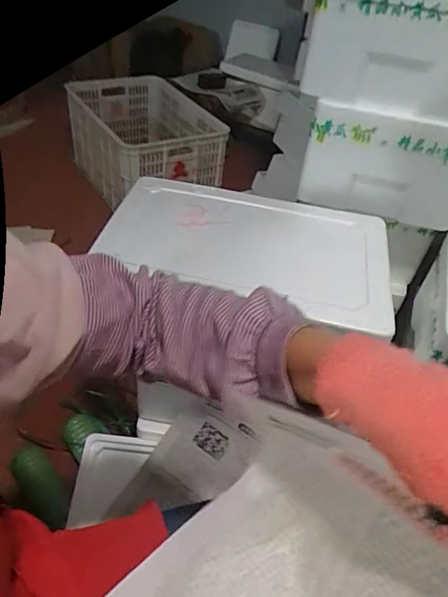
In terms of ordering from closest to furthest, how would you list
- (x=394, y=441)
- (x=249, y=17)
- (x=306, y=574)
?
(x=394, y=441), (x=306, y=574), (x=249, y=17)

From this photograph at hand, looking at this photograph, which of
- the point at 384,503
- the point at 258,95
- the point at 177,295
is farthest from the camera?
the point at 258,95

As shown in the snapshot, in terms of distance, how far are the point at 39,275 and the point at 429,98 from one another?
0.69 m

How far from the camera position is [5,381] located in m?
0.30

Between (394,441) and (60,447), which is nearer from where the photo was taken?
(394,441)

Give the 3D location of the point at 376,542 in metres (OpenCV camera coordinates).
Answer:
(0.087, 0.139, 0.266)

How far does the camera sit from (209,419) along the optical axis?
0.85 meters

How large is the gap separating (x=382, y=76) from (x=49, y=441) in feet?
3.10

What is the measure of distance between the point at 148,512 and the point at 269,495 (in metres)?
0.29

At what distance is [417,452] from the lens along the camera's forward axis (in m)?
0.20

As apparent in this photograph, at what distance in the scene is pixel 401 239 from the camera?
0.92 meters

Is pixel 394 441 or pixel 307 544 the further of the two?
pixel 307 544

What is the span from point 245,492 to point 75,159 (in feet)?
5.52

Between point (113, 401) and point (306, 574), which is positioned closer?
point (306, 574)

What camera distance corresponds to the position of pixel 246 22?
195.9 centimetres

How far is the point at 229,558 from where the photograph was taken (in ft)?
1.00

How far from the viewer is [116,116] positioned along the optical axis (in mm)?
1744

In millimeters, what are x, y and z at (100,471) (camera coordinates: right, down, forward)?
(-231, 324, 874)

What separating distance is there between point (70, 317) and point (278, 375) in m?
0.14

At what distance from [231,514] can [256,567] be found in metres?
0.04

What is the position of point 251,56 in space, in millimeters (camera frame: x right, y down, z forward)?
(124, -1080, 2086)

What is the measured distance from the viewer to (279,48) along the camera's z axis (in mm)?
1772

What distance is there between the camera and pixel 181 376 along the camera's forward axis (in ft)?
1.12
